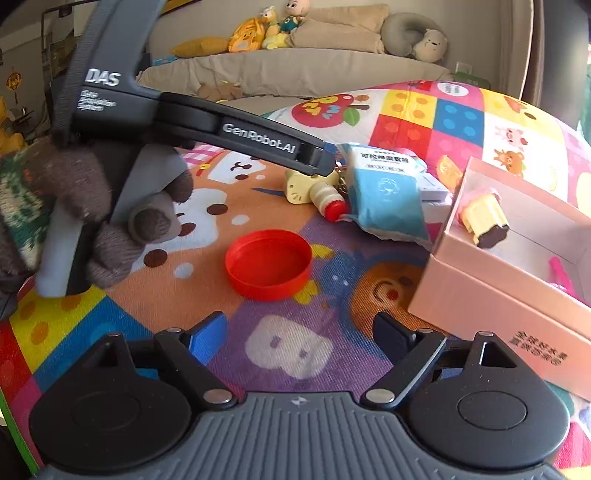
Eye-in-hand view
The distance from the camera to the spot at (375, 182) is 23.0 centimeters.
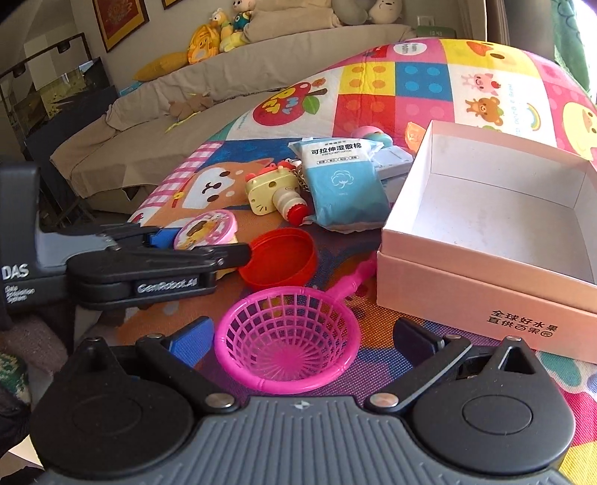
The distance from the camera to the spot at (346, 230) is 22.8 centimeters.
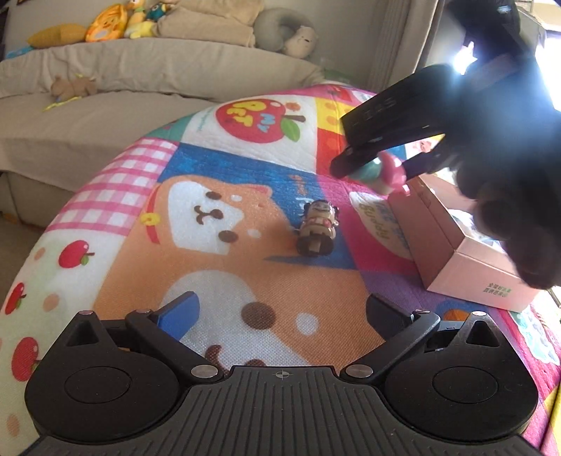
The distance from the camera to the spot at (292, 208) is 28.3 centimeters.
